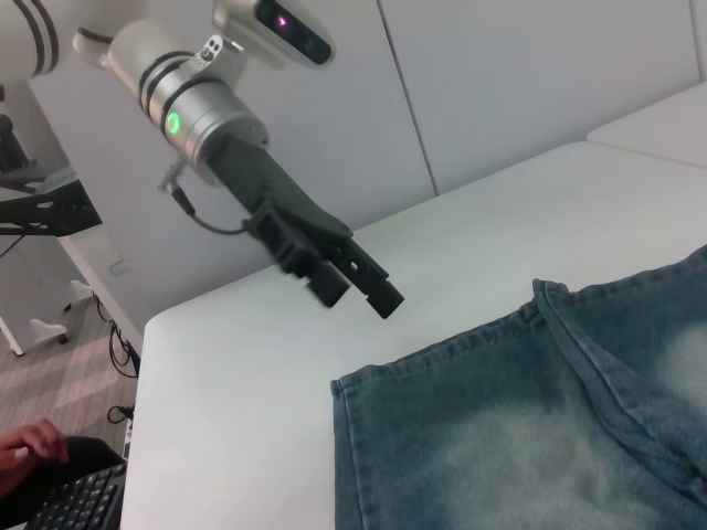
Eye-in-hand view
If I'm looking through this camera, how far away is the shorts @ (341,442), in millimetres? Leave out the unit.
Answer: 456
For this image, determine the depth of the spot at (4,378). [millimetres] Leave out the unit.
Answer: 2668
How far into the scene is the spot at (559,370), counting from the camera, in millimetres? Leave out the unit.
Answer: 444
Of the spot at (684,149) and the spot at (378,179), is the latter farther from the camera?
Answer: Yes.
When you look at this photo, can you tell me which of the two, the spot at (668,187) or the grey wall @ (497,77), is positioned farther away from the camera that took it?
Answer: grey wall @ (497,77)
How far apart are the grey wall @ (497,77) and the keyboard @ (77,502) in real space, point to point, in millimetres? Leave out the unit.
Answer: 712
